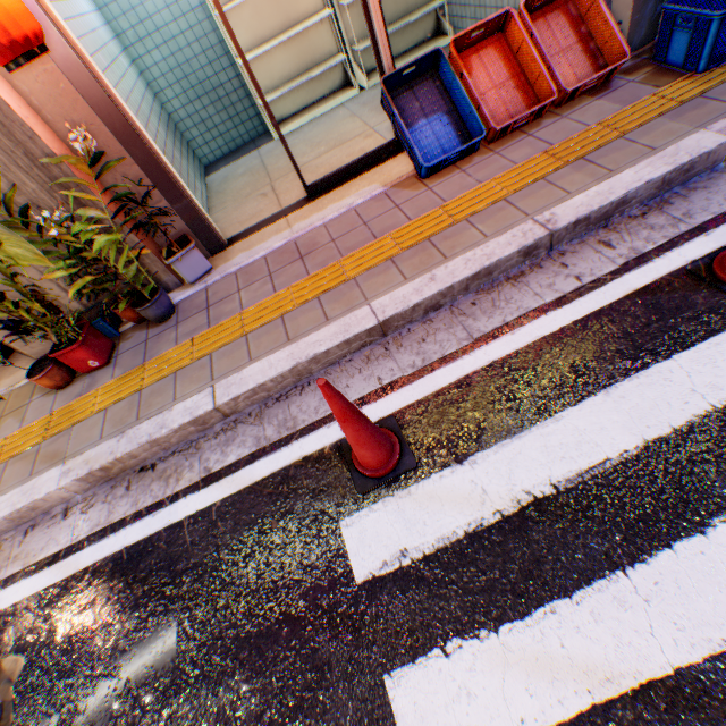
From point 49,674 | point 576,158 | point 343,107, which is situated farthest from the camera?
point 343,107

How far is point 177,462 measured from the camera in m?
2.79

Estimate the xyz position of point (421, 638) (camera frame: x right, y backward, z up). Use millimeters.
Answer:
(270, -1675, -1269)

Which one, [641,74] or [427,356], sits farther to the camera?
[641,74]

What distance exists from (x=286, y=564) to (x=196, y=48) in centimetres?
667

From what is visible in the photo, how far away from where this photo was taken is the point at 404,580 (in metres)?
1.83

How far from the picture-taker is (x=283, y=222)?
4.05m

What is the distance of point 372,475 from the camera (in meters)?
2.18

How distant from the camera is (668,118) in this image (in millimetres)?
2863

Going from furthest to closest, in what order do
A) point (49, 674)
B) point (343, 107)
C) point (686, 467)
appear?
point (343, 107) > point (49, 674) > point (686, 467)

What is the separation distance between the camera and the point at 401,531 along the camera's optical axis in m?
1.97

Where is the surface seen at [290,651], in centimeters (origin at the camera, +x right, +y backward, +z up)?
(-36, -182, -145)

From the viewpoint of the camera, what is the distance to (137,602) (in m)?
2.25

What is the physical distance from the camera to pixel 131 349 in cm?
358

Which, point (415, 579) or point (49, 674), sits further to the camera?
point (49, 674)

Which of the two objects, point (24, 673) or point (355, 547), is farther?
point (24, 673)

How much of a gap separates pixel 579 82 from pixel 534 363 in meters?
3.09

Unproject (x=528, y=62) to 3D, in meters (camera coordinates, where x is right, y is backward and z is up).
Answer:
(1.53, -3.37, 2.79)

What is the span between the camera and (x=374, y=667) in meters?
1.67

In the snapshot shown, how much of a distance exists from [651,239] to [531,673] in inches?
106

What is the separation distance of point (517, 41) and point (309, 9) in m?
3.45

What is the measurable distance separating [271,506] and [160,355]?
6.23 feet

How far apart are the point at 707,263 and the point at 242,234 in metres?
4.13
